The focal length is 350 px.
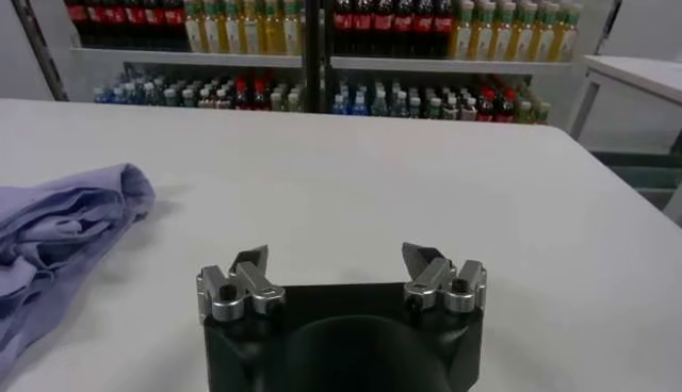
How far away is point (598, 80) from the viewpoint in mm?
1100

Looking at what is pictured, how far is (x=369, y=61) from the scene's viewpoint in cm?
129.2

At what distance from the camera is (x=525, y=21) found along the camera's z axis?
4.051ft

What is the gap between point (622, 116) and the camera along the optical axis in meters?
2.04

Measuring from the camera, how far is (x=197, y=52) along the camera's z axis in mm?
1318

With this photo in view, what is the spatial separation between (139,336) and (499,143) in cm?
50.3

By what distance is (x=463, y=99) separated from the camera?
1436 millimetres

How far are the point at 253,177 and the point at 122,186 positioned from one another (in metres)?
0.14

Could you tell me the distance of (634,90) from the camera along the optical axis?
0.94 meters

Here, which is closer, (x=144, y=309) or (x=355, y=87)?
(x=144, y=309)

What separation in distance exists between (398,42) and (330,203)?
1111mm

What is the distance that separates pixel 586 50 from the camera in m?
1.22

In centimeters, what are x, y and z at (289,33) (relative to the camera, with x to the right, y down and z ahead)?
(-20.3, -60.7, 128.3)

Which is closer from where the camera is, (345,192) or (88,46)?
(345,192)

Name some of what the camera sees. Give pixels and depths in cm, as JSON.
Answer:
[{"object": "T-shirt", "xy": [58, 230], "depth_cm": 29.0}]

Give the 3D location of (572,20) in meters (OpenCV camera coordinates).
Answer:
(0.801, -0.630, 1.230)

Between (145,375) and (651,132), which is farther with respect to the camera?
(651,132)

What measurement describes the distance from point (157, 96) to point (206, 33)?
1.123ft
